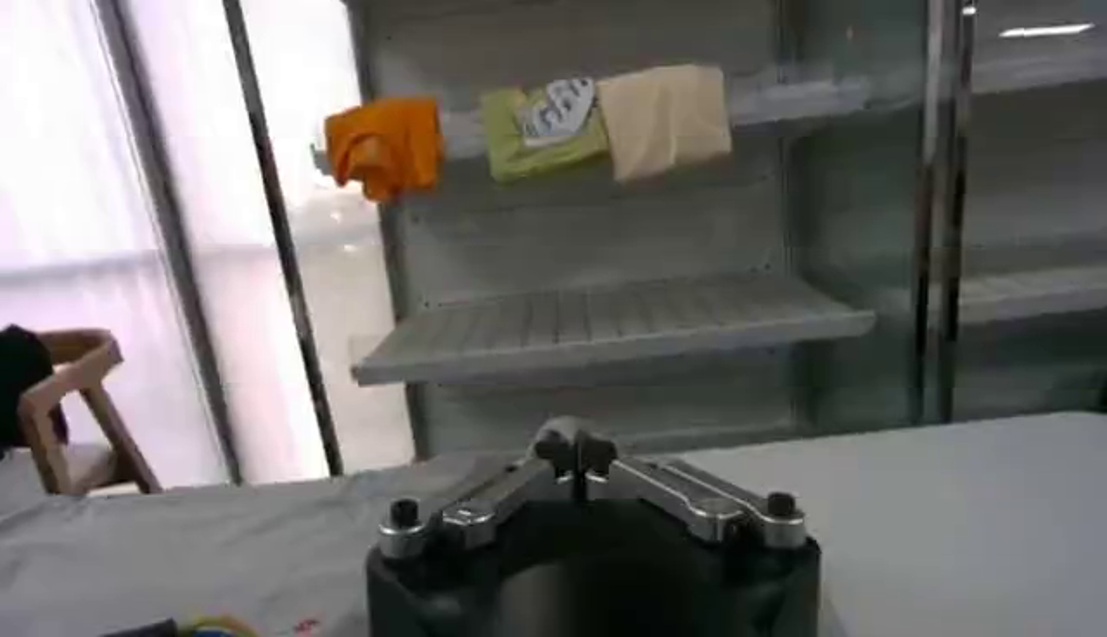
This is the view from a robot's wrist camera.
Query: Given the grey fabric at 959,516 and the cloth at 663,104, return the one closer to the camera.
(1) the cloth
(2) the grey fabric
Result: (2) the grey fabric
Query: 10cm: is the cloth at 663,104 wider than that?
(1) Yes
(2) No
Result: (1) Yes
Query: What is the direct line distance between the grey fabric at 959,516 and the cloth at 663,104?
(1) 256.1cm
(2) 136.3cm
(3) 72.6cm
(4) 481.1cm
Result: (3) 72.6cm
